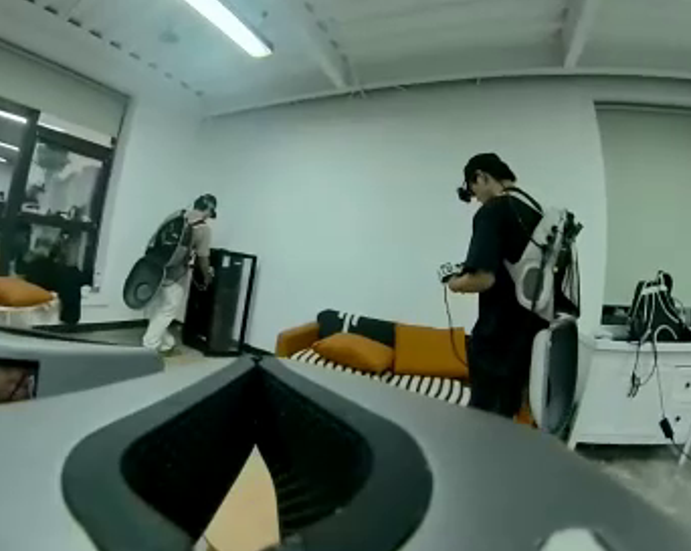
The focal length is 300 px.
Of point (243,178) and point (514,152), the one sitting further away is point (243,178).
Subtracting the depth of point (25,229) from that of point (108,99) gives 0.31m.
Relative to the camera, point (332,329) sits at a depth of 2.56m.
In this image, the depth of point (316,116) is roughly 2.70m.
The segment joining point (243,178) and point (77,261) has a length of 1.95m.
